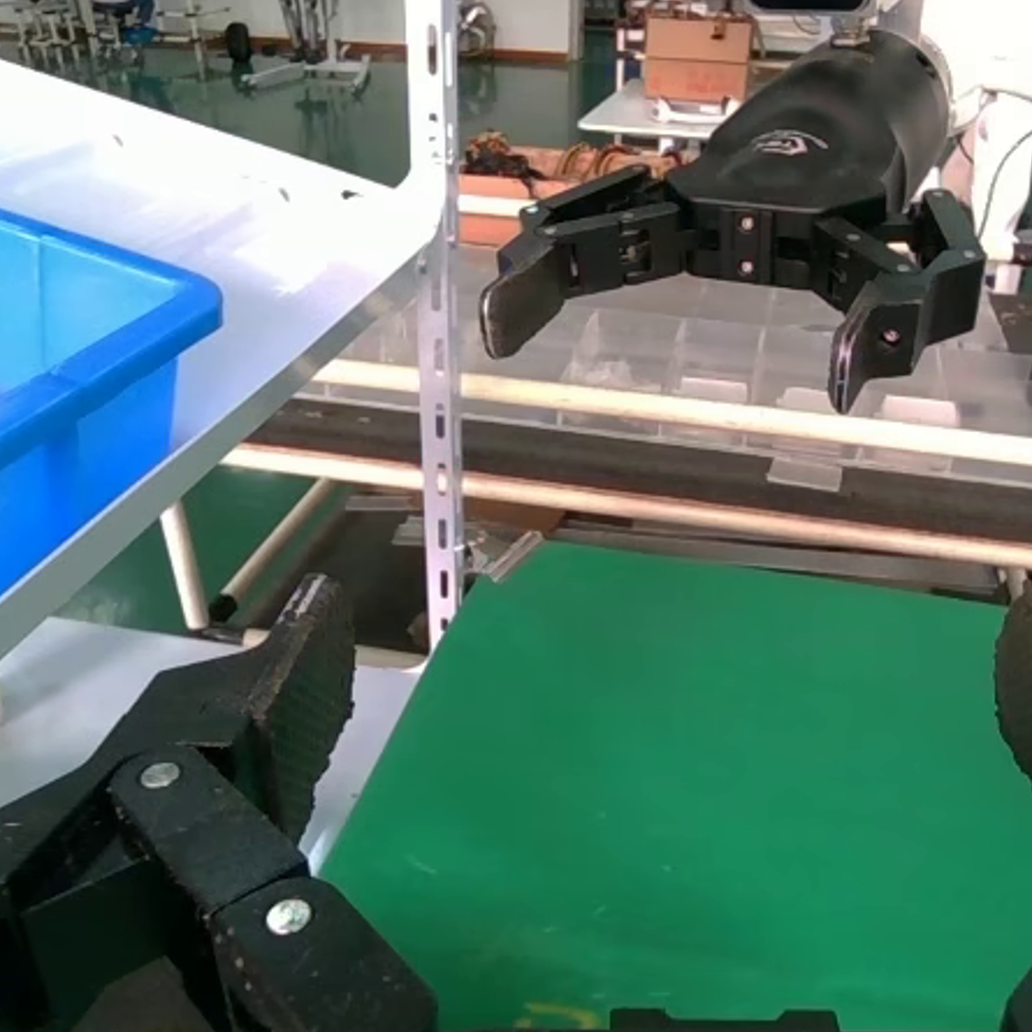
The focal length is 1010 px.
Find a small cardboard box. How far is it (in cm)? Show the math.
Position in the image: (694, 47)
Edges: (646, 57), (750, 60)
Size in the image = √((750 − 646)² + (60 − 57)²) = 104 px
True size ≈ 34.4 cm
Depth = focal length × true size ÷ size in the image = 1010 × 34.4 ÷ 104 = 334.1 cm
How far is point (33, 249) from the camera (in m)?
0.358
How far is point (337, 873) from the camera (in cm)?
56.5
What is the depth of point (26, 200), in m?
0.537
